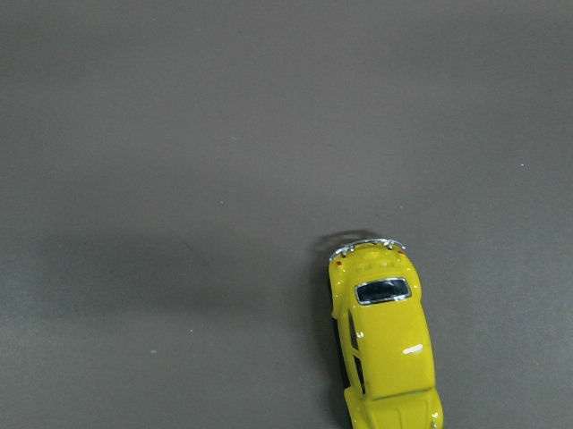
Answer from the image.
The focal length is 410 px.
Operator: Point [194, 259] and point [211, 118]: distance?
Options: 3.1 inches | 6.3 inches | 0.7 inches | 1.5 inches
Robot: 3.1 inches
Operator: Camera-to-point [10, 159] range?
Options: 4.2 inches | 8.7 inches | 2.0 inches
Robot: 8.7 inches
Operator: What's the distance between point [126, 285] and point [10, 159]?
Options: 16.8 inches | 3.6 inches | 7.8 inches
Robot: 3.6 inches
